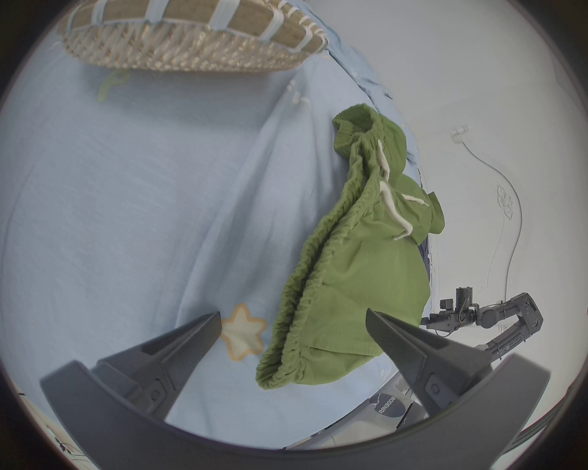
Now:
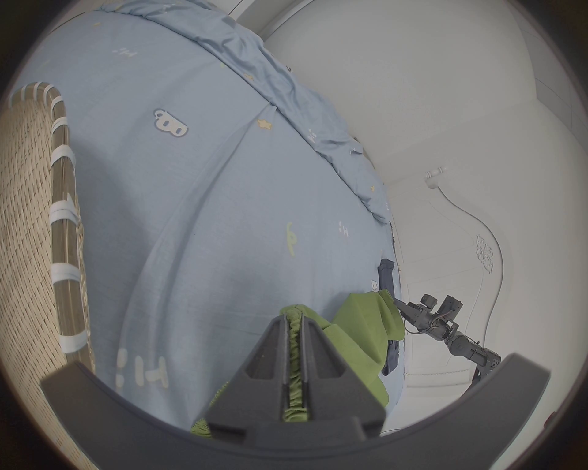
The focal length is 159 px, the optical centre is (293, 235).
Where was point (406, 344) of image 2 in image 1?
[433, 281]
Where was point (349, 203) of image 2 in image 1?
hidden
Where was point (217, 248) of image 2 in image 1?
[324, 89]
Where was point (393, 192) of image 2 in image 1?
[421, 146]
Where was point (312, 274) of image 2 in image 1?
hidden
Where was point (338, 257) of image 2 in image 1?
hidden
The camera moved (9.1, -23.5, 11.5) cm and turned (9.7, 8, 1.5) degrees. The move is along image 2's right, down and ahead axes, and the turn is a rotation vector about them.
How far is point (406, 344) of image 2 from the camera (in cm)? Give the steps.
Same point in image 1: (433, 281)
Lens distortion: too large to triangulate
Depth by eye ≈ 66.3 cm
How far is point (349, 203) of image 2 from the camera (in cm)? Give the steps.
Same point in image 1: hidden, so can't triangulate
Depth by eye ≈ 49.8 cm
